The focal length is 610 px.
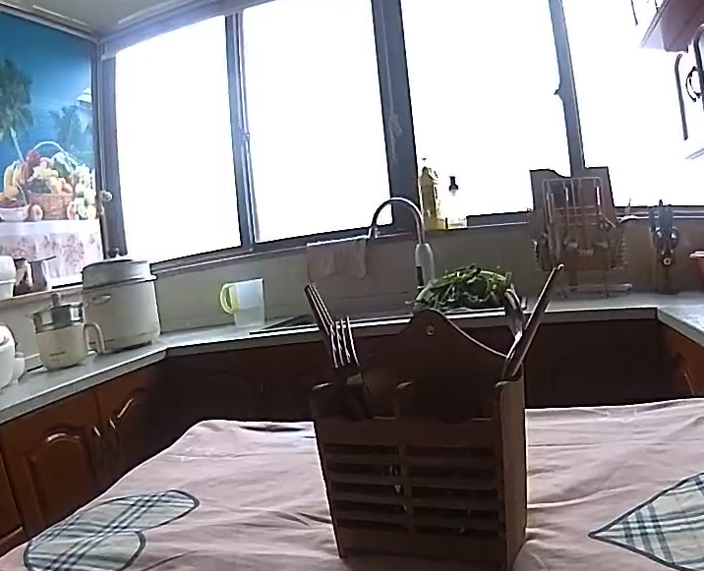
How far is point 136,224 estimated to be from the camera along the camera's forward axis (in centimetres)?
272.1

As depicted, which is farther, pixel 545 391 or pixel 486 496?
pixel 545 391

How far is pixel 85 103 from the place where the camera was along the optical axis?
256.5 centimetres

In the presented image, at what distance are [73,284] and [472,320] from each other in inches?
62.09

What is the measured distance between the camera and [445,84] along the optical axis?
231.9cm

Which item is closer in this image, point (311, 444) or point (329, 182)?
point (311, 444)

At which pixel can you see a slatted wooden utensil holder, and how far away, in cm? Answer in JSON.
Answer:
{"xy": [424, 480], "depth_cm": 41.0}

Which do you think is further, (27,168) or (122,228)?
(122,228)

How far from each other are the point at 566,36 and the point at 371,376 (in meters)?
2.15

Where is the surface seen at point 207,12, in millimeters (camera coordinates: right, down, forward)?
(-670, -1270, 2523)

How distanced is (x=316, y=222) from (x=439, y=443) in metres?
2.13

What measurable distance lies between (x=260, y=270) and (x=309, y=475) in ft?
5.75

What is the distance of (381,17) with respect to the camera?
235.3cm

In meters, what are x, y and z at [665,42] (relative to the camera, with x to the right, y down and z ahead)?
(1.026, -0.904, 1.790)

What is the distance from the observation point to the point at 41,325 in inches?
66.43

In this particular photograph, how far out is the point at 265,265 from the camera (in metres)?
2.34

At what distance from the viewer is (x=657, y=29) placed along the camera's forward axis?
1698mm

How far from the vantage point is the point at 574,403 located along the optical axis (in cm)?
148.8
